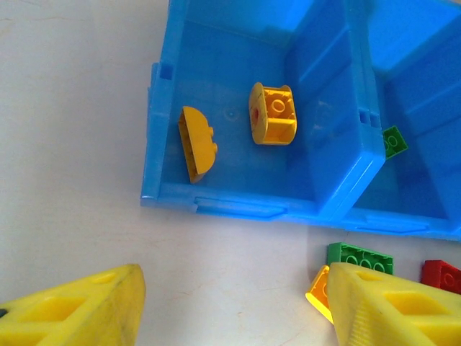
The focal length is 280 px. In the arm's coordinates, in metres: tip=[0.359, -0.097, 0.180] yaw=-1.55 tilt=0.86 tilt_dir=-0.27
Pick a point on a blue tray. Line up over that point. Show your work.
Blue tray: pixel (238, 208)
Where the gripper would land: (173, 279)
Gap right in the image ≈ 0.041 m
Gap up in the image ≈ 0.053 m
Image right, in the arm's axes = (cos(yaw), sin(yaw)) = (cos(-1.55), sin(-1.55)) = (0.021, -1.000)
Image up, in the arm's axes = (-sin(yaw), cos(yaw)) = (1.000, 0.021)
Move = gap right × image right + gap up × image up = 0.041 × (0.021, -1.000) + 0.053 × (1.000, 0.021) = (0.054, -0.040) m
Goal = tip + move = (0.359, -0.097) + (0.054, -0.040) = (0.413, -0.137) m
Length of the move = √(0.054² + (-0.040)²) = 0.067 m
Already lined up (within 0.02 m)? 0.067 ≥ 0.02, so no
